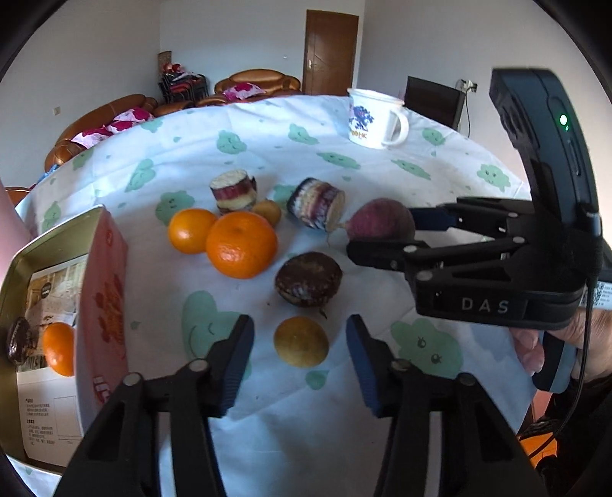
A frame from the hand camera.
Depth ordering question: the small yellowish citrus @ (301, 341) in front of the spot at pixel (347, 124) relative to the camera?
Yes
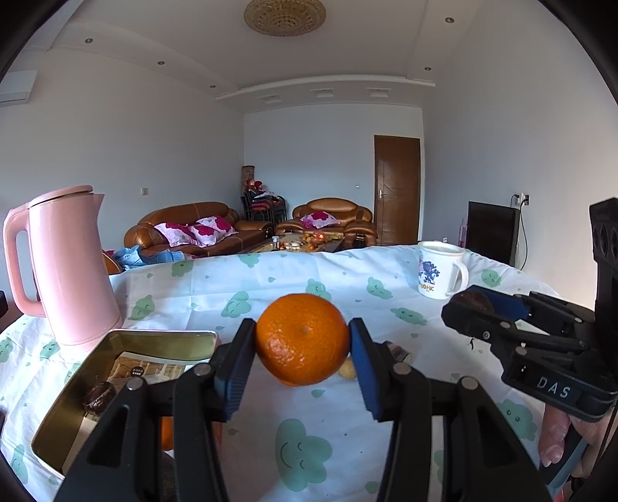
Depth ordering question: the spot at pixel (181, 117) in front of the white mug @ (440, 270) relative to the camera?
No
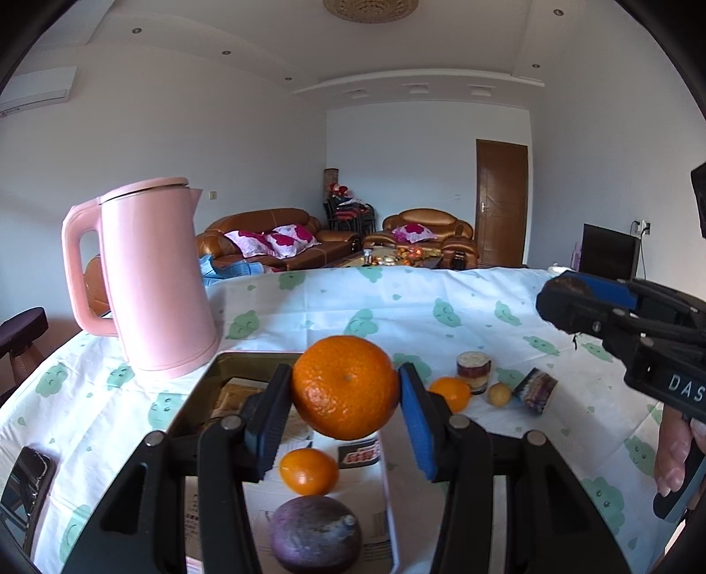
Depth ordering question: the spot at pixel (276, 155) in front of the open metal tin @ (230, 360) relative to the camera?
No
